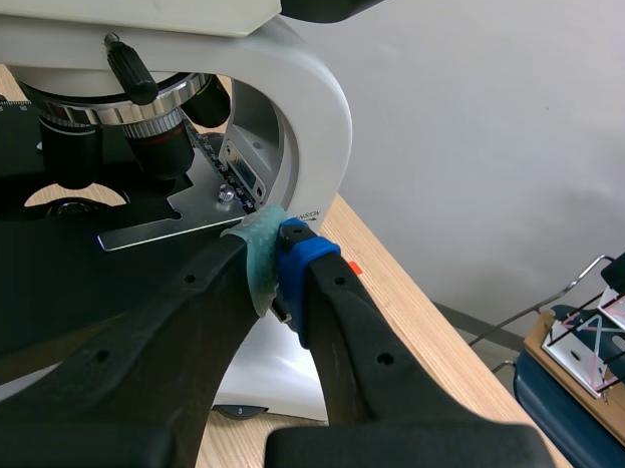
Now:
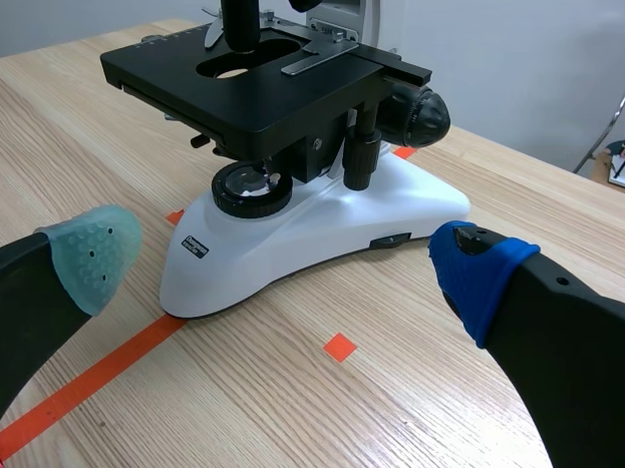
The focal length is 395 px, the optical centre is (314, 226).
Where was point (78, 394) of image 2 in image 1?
out of view
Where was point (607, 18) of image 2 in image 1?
[597, 189]
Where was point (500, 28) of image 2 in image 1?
[500, 156]
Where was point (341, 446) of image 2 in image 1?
out of view
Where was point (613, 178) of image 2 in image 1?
[546, 346]
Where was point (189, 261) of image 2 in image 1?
out of view
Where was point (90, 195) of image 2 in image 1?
out of view
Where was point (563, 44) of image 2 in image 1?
[551, 195]
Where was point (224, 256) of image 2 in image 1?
out of view
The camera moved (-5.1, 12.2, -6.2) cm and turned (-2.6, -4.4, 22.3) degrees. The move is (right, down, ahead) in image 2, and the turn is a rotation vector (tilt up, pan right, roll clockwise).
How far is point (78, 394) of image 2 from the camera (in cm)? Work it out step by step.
Match in image 1: out of view, so can't triangulate
Estimated depth ≈ 27.4 cm
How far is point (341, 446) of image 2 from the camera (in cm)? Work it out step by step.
Match in image 1: out of view, so can't triangulate
Estimated depth ≈ 25.9 cm
